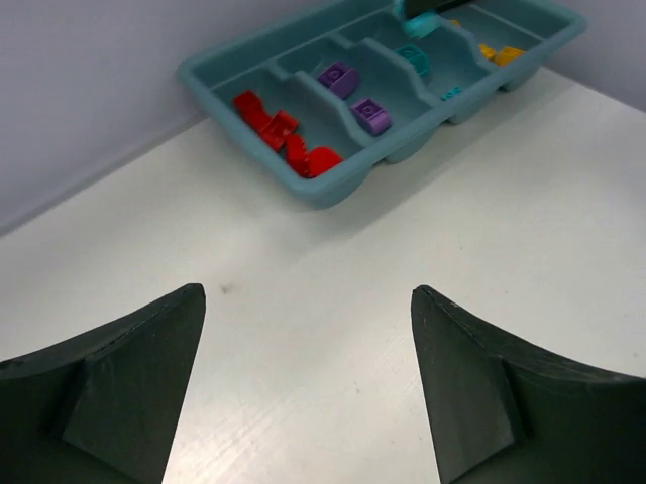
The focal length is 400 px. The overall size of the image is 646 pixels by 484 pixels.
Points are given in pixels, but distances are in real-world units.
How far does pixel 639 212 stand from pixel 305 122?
43.8 centimetres

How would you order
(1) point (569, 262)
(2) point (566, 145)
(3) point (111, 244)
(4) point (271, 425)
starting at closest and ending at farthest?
(4) point (271, 425) → (1) point (569, 262) → (3) point (111, 244) → (2) point (566, 145)

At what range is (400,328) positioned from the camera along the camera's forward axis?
40.9 centimetres

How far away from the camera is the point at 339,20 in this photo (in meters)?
0.618

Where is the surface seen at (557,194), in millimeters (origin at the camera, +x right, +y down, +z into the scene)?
(304, -69, 498)

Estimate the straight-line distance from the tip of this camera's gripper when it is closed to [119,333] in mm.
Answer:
70

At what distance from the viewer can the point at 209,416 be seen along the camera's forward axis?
1.204ft

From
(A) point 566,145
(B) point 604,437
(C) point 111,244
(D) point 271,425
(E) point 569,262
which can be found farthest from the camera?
(A) point 566,145

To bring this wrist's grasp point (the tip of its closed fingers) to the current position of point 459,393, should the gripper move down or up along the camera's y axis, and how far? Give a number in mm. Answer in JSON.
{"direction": "down", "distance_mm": 19}

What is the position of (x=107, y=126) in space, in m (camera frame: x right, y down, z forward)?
(-0.284, -0.163, 0.525)

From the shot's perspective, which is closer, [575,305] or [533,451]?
[533,451]

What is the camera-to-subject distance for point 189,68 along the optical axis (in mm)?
511

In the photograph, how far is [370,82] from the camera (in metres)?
0.582

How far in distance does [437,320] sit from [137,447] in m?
0.086

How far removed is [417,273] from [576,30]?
42.6 cm

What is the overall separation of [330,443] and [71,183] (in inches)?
18.60

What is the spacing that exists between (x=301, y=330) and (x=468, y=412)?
1.075 feet

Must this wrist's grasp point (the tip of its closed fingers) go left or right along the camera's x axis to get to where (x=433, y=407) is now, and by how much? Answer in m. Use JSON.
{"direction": "right", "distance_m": 0.040}

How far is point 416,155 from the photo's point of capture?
54.3cm

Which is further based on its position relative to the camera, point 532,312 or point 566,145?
point 566,145

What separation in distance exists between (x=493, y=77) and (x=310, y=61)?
278 millimetres

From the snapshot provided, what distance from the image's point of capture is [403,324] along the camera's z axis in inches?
16.17

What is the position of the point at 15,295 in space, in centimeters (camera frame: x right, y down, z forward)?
(-34.4, 5.4, 44.2)

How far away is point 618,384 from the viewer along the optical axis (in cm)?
4.6

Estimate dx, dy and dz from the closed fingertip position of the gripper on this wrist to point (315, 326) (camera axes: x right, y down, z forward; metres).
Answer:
(0.002, 0.065, 0.263)

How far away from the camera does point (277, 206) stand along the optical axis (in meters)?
0.502

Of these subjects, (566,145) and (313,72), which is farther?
(313,72)
